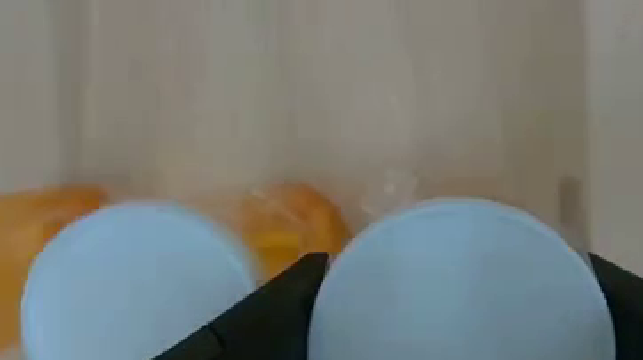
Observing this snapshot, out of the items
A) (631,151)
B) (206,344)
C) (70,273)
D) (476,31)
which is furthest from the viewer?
(631,151)

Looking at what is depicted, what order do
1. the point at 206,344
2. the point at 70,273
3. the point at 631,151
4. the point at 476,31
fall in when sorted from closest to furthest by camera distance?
1. the point at 206,344
2. the point at 70,273
3. the point at 476,31
4. the point at 631,151

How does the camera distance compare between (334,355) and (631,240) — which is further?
(631,240)

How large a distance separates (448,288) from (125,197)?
127 millimetres

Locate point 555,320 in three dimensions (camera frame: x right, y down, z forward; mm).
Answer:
(35, 21, 83)

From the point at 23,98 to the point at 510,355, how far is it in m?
0.172

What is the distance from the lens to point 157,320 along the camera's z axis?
0.110 m

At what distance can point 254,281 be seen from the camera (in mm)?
111

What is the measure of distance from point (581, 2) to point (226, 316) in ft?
0.851

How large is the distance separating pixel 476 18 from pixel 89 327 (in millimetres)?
115

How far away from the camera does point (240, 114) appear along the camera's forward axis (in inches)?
6.70

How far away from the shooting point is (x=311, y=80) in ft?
0.534

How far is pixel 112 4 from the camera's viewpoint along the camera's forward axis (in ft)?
0.590

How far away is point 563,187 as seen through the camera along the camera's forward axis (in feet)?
0.919

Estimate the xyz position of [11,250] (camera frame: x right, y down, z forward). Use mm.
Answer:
(-74, 17, 148)

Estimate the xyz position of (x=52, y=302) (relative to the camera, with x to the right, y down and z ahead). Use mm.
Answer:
(-48, 22, 110)

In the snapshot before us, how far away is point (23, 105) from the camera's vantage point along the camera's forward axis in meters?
0.194

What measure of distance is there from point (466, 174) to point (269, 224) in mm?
53

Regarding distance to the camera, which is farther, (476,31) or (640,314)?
(476,31)

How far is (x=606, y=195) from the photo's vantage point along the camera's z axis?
274 mm

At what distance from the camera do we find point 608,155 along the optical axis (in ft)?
0.892

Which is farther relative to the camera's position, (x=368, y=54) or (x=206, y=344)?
(x=368, y=54)

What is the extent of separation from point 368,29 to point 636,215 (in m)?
0.192
